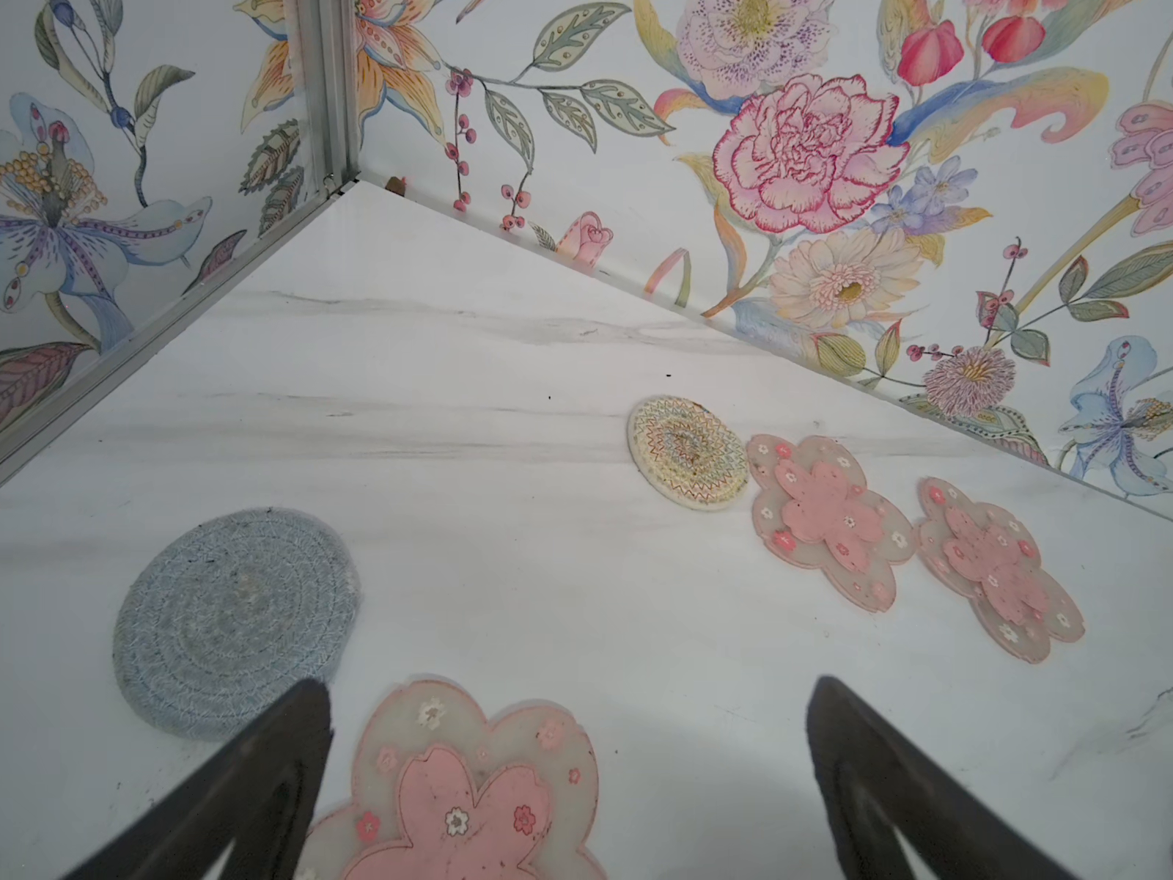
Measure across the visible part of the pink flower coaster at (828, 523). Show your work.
True size ≈ 14.4 cm
Edge pixels: (749, 464), (907, 560)
Apparent size = √((907 − 749)² + (560 − 464)²) = 185 px
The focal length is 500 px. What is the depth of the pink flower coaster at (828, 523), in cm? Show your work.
Depth = focal length × true size ÷ apparent size = 500 × 14.4 ÷ 185 = 38.9 cm
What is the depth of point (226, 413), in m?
0.317
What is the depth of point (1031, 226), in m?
0.448
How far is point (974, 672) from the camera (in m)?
0.361
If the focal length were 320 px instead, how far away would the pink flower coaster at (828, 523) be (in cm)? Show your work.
Depth = focal length × true size ÷ apparent size = 320 × 14.4 ÷ 185 = 24.9 cm
